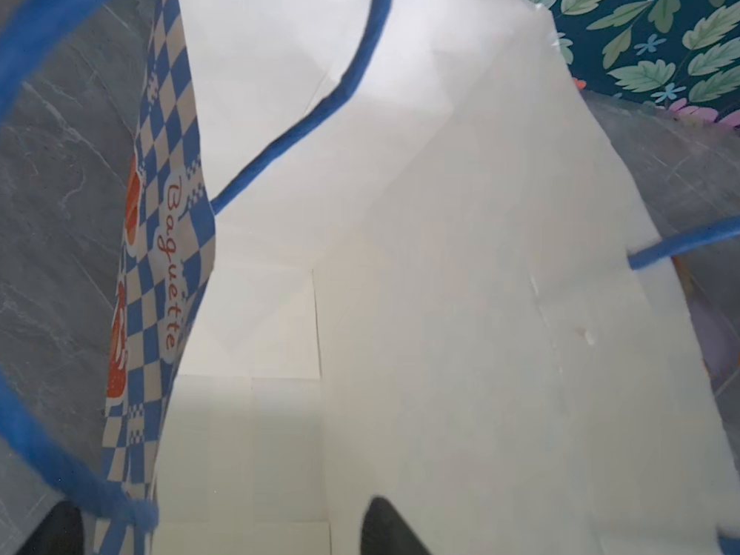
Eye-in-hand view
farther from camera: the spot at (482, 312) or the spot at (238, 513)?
spot at (238, 513)

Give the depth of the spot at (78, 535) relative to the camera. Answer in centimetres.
8.0

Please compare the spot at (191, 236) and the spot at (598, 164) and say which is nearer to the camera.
spot at (191, 236)

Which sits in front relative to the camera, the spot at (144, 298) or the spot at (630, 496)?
spot at (144, 298)

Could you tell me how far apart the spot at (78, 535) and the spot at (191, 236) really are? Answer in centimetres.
6.6

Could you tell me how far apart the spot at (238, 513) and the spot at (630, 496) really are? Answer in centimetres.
25.6

